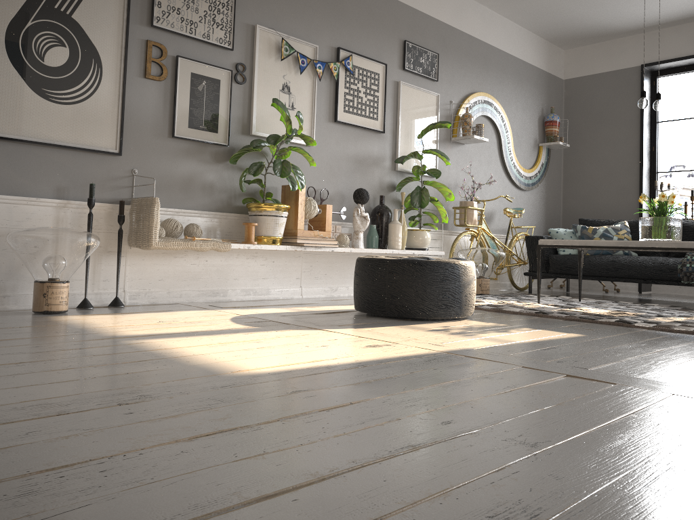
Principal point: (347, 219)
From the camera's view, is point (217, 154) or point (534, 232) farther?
point (534, 232)

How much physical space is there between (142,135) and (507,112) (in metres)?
4.30

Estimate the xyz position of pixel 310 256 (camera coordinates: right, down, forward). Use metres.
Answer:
(-0.28, 0.29, 4.62)

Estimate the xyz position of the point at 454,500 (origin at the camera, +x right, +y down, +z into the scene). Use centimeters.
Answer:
(17, 44, 93)

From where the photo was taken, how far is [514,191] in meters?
6.72

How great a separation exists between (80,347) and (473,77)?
16.5 ft

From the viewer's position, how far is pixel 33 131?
323 centimetres

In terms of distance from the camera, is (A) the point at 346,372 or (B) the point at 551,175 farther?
(B) the point at 551,175

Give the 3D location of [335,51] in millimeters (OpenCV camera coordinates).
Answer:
(-95, -1345, 4819)

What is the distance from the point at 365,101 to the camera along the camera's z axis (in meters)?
5.03

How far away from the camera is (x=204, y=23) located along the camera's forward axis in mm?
3962

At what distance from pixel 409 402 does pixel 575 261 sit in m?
4.55

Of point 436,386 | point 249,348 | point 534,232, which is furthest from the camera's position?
point 534,232

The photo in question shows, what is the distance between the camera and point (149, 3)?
12.2ft

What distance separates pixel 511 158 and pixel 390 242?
7.95ft

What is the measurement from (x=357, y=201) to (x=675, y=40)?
4.47m

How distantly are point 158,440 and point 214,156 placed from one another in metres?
3.05

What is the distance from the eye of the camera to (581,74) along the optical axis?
743 cm

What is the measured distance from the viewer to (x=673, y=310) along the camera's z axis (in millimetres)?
4410

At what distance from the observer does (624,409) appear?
1.52m

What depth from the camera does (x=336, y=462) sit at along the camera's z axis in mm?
1064

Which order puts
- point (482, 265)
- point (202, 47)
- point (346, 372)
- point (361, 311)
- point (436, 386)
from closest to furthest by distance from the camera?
point (436, 386) → point (346, 372) → point (361, 311) → point (202, 47) → point (482, 265)

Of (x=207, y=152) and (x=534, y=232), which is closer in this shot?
(x=207, y=152)
